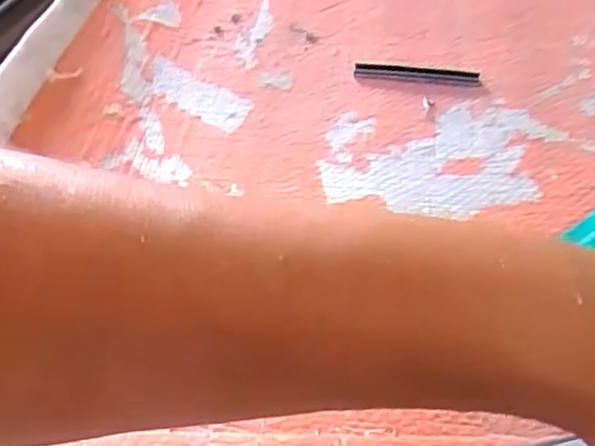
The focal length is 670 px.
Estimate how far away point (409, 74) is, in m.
0.475
